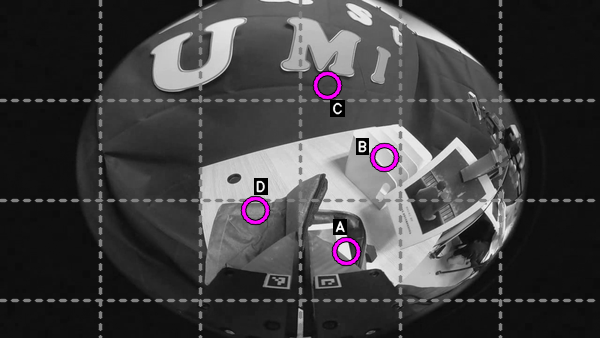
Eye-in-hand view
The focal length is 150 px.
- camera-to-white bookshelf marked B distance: 456mm.
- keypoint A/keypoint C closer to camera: Keypoint A.
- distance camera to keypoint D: 401mm.
